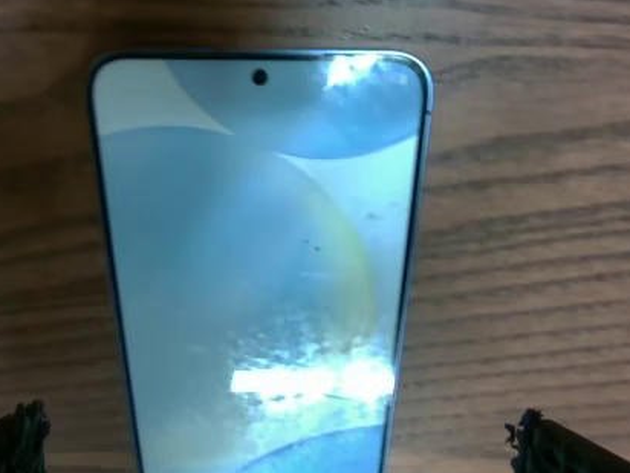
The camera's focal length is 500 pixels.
camera range to the phone at x=262, y=146:
11 cm.
